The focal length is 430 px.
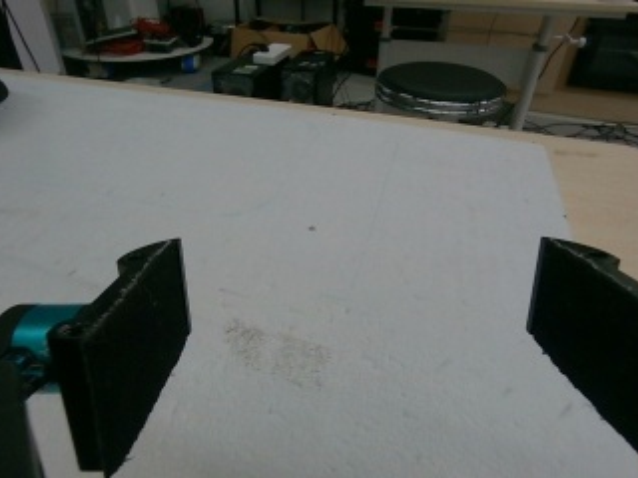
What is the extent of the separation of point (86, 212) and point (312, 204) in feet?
0.49

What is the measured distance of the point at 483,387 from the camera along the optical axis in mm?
186

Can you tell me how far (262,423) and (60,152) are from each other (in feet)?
0.99

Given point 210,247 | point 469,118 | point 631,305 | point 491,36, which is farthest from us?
point 491,36

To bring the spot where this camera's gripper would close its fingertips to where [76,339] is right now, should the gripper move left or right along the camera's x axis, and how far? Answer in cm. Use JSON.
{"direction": "left", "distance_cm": 4.1}

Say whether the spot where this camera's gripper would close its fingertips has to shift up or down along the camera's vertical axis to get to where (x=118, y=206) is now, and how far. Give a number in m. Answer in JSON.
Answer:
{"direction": "up", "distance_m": 0.029}

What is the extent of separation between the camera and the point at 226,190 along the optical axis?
0.31 m

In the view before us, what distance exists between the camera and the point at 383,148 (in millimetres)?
374

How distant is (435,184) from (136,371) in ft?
0.94

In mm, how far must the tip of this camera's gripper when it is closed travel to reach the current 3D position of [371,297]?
119

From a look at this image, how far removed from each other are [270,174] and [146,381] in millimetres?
265

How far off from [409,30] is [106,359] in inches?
109.37

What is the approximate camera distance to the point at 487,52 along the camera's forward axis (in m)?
1.68

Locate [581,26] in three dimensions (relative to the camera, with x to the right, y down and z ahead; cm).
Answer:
(125.1, -101.4, 206.9)

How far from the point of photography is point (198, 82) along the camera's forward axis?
258.5cm

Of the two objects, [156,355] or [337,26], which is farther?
[337,26]

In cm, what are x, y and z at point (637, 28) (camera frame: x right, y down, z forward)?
(150.7, -99.8, 206.0)

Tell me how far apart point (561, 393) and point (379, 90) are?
1.00 m

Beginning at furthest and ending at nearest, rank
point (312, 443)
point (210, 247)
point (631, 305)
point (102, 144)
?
1. point (102, 144)
2. point (210, 247)
3. point (312, 443)
4. point (631, 305)

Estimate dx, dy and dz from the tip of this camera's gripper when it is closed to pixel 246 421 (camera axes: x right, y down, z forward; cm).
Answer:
(-3.6, 6.5, 5.7)

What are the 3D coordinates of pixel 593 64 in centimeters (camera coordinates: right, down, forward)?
(138.8, -88.5, 219.7)

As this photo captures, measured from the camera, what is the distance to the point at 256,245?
0.849 feet

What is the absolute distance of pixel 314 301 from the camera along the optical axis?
0.735ft

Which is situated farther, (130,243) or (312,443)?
(130,243)

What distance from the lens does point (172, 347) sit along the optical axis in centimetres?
8.8

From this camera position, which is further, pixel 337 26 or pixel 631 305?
pixel 337 26

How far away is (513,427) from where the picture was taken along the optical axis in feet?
0.56
